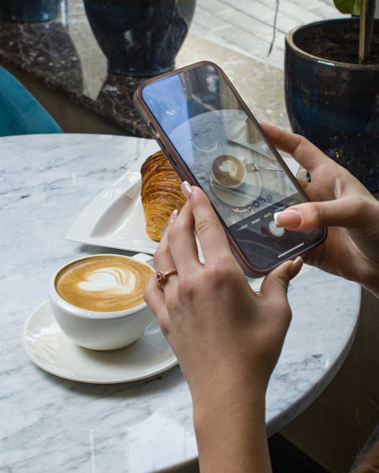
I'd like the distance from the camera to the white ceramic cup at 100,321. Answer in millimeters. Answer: approx. 997 millimeters
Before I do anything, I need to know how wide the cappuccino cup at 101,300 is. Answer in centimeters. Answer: approx. 10 centimeters
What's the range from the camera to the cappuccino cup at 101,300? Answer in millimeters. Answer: approx. 1022 millimeters
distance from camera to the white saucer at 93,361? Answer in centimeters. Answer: approx. 104 centimeters
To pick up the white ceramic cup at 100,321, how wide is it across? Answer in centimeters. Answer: approx. 9 centimeters
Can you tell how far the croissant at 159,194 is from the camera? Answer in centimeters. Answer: approx. 127 centimeters
